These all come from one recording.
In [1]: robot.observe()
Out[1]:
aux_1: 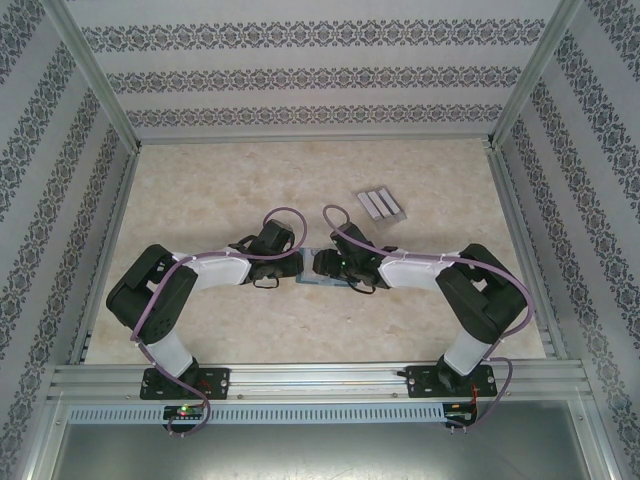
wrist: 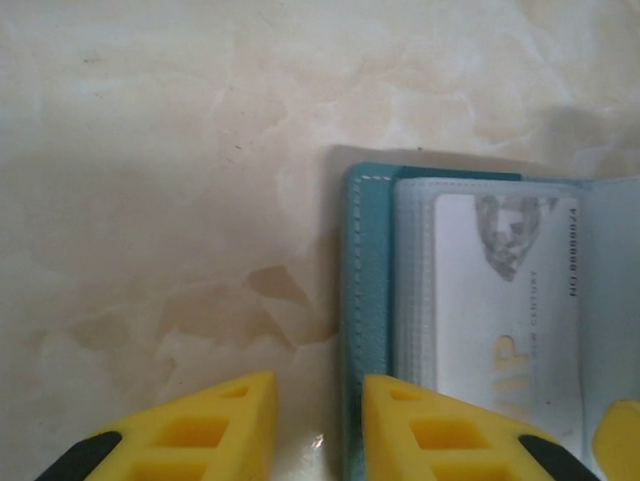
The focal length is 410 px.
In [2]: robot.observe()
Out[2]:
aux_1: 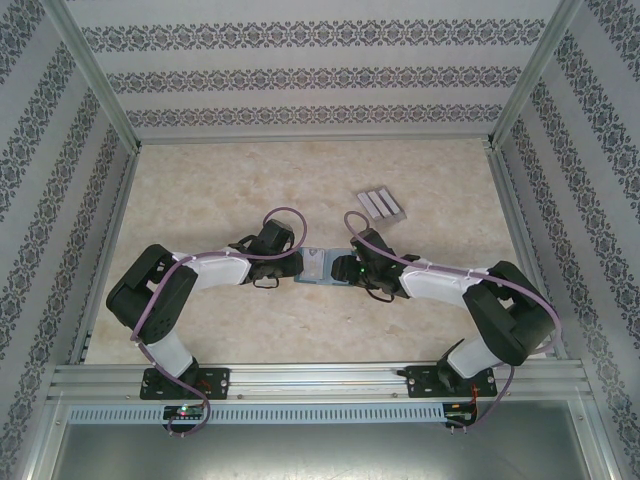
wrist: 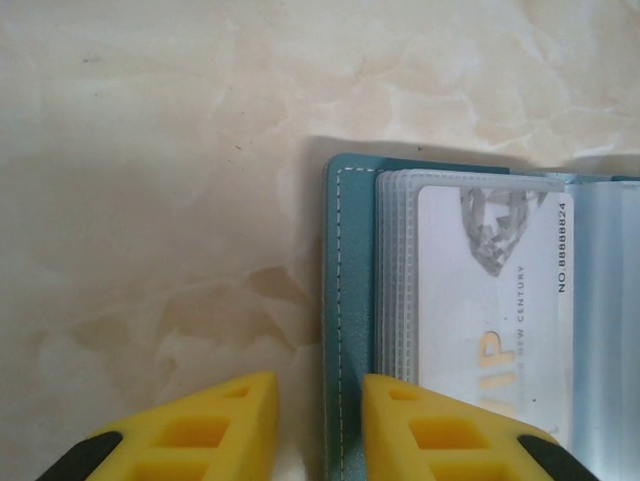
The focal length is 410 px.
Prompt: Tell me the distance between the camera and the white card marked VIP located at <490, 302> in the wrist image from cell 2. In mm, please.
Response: Its depth is about 102 mm.

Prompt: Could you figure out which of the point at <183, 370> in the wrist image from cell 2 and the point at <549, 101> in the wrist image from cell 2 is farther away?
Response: The farther one is the point at <549, 101> in the wrist image from cell 2.

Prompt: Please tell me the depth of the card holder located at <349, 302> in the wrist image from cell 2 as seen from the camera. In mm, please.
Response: Estimated at 94 mm.

